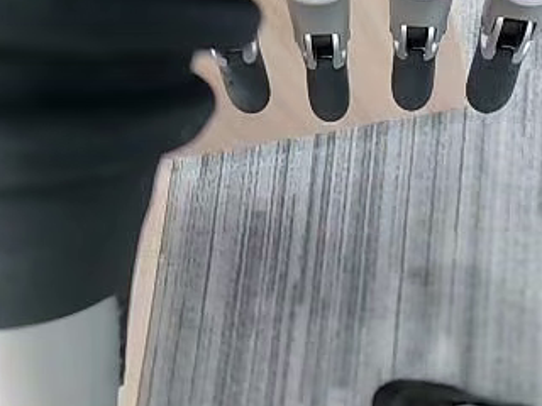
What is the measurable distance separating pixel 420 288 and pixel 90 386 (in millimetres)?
603

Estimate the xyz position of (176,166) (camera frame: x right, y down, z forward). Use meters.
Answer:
(-0.142, -0.054, 0.813)

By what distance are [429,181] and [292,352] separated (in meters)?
0.28

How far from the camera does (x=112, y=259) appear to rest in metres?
0.07

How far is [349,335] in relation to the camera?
65.4 cm

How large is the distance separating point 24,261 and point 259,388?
0.67 metres

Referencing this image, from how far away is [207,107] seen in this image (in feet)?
0.23

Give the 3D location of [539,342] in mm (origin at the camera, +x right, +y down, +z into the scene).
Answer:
(301, 157, 572)

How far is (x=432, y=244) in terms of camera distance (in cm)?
64.1

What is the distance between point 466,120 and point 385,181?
12.6cm

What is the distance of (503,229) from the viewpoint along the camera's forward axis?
0.61 metres

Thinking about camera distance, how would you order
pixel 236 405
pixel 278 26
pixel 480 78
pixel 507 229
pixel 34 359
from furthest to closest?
pixel 236 405 > pixel 507 229 > pixel 278 26 > pixel 480 78 > pixel 34 359

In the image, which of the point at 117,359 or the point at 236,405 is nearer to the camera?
the point at 117,359

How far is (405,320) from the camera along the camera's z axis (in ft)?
2.08

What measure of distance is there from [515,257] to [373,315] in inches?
7.16

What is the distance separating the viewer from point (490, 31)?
0.15 metres

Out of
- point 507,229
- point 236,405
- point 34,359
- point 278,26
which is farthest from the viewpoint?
point 236,405

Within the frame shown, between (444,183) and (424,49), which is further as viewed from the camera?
(444,183)

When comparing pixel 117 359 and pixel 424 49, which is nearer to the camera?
pixel 117 359

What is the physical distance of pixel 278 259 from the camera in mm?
714

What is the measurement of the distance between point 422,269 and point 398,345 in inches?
3.84

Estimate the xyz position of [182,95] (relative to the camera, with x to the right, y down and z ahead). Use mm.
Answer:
(-11, -13, 65)

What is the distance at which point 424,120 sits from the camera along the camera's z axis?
0.68 meters
